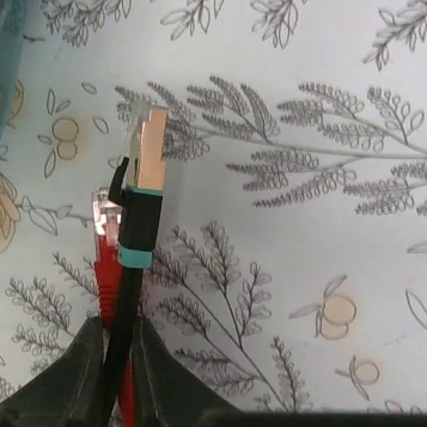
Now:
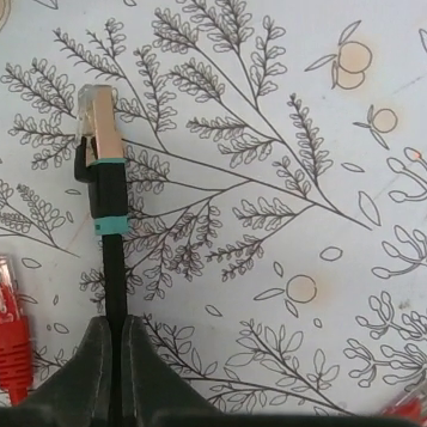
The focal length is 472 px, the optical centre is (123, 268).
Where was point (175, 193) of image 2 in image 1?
hidden
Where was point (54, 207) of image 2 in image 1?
hidden
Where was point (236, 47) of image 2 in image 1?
[223, 288]
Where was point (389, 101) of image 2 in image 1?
[371, 354]
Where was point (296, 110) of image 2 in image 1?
[278, 353]
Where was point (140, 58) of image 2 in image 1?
hidden
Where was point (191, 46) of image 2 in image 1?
[180, 282]
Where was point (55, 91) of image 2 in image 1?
[54, 308]
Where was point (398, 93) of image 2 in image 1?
[381, 349]
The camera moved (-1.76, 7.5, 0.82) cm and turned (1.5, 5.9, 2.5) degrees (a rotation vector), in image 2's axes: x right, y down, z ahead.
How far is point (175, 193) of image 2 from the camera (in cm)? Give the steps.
Same point in image 1: hidden, so can't triangulate
Depth ≈ 14.7 cm
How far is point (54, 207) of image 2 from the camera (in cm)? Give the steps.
Same point in image 1: hidden, so can't triangulate
Depth ≈ 15.2 cm
